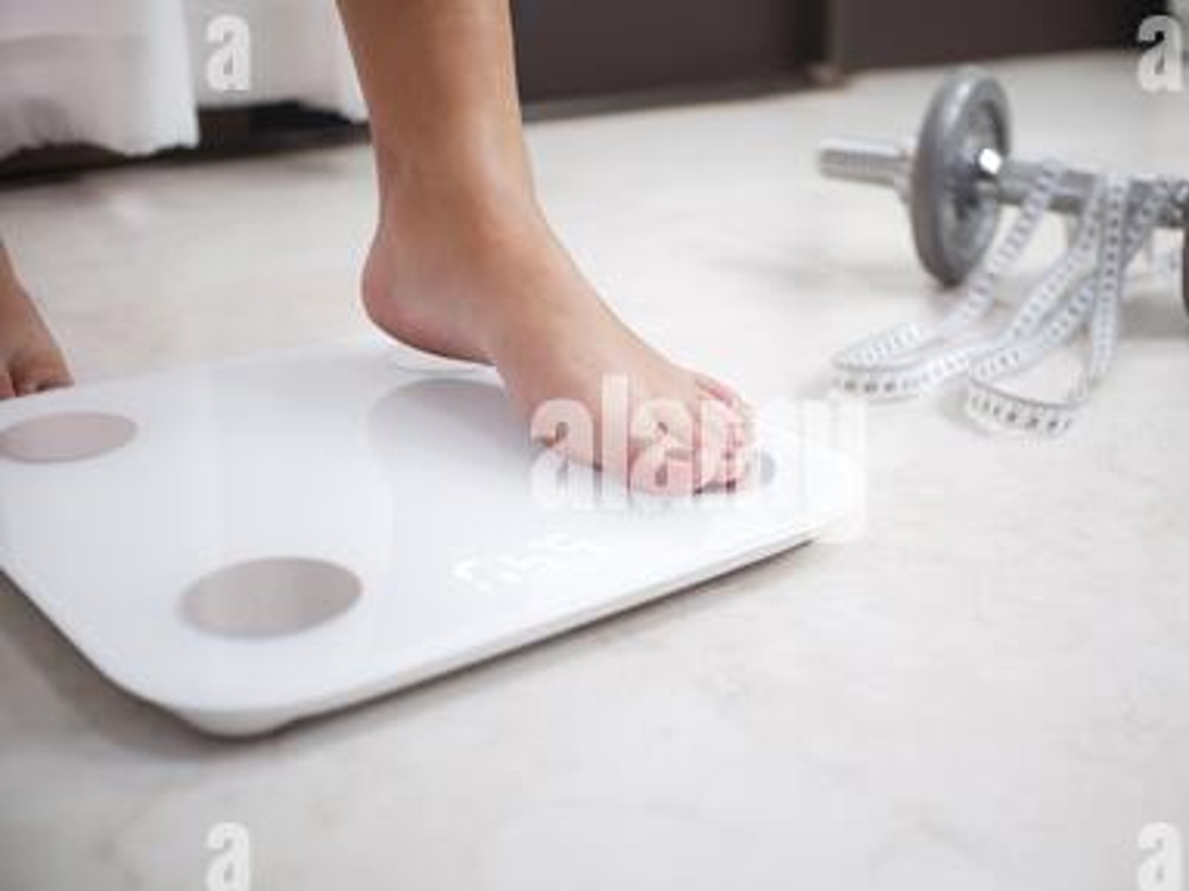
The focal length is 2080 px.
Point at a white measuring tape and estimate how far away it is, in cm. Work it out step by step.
Position in the image: (1032, 321)
Opposite edges: (873, 398), (1168, 197)
Size in the image = sqrt((1168 - 873)^2 + (398 - 197)^2) = 357 px
Physical size: about 24.8 cm
Distance = focal length * physical size / size in the image = 2080 * 24.8 / 357 = 144.5 cm
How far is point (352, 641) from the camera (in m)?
1.00
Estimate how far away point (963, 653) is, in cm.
104.8
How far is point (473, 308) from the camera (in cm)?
118.7
